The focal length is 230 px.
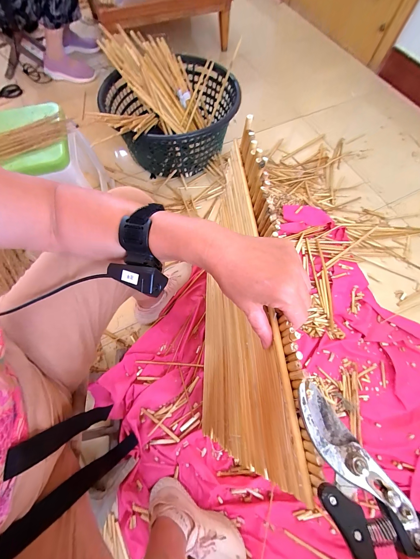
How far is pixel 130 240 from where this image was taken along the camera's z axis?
9.84 inches

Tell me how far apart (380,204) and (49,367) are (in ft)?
3.883

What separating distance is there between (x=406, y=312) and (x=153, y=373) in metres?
0.835

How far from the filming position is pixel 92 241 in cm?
27.8

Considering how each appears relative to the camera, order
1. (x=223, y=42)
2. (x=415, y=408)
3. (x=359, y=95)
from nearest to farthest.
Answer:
(x=415, y=408)
(x=359, y=95)
(x=223, y=42)

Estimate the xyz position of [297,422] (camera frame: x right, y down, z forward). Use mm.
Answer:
(81, 132, 215)

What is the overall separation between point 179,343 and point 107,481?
1.105 feet

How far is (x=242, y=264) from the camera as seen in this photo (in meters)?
0.216

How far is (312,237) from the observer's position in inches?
33.43

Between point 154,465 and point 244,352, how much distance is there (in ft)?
1.535

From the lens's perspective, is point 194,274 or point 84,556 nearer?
point 84,556

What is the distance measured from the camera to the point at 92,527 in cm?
31.6

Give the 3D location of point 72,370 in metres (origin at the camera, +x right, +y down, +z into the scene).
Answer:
(-0.234, 0.155, 0.396)

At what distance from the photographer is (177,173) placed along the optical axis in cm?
92.3

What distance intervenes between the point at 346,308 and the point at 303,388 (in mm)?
648

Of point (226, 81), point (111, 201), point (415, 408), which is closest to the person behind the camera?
point (111, 201)

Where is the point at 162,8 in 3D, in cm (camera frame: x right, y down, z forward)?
(-21.4, -122.2, 104.7)

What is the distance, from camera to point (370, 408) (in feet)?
2.084

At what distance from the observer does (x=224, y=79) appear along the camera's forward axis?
2.876ft

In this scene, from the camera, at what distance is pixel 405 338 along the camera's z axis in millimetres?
725

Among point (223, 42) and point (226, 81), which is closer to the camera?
point (226, 81)

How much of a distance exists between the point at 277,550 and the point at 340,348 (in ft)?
1.654
